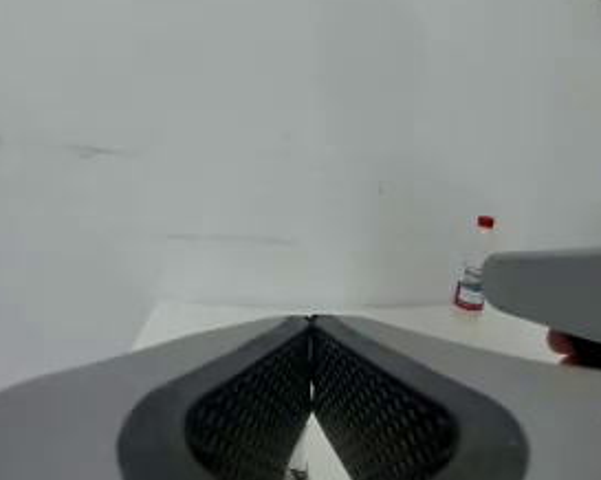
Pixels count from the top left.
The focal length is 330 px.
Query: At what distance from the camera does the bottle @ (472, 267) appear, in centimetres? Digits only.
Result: 64.9
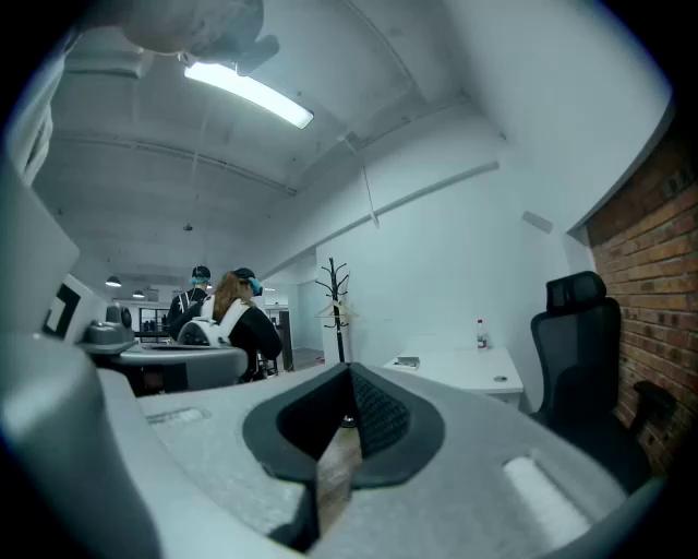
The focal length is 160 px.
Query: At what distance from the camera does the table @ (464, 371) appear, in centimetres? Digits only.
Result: 73.3
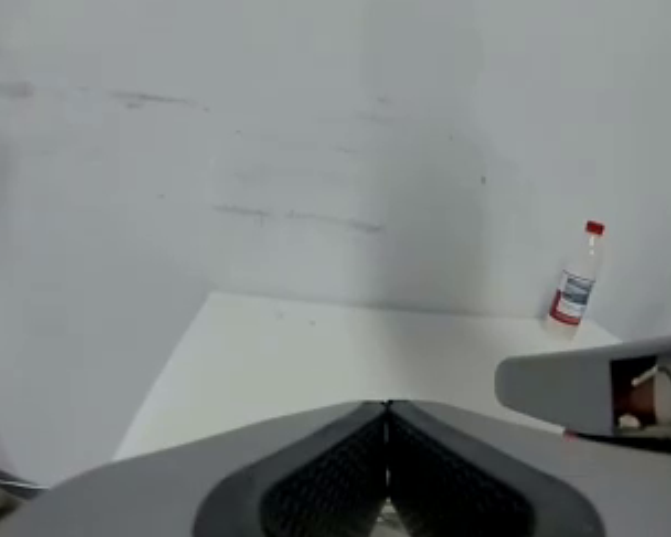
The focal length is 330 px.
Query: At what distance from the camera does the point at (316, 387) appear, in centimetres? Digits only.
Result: 37.4
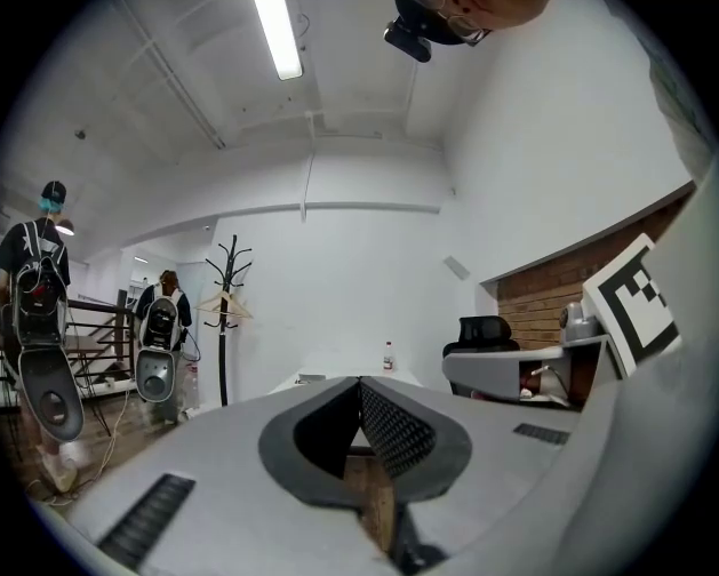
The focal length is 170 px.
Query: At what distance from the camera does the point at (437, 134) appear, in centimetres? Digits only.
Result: 152.2
